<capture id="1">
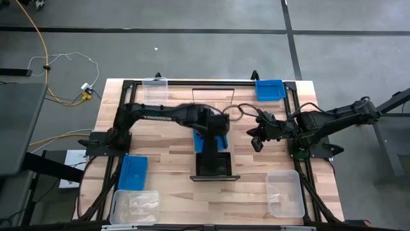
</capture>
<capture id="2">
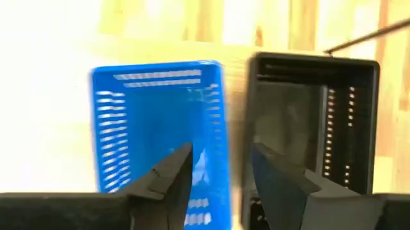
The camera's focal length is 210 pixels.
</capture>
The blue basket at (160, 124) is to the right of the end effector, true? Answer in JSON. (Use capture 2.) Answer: {"estimate": false}
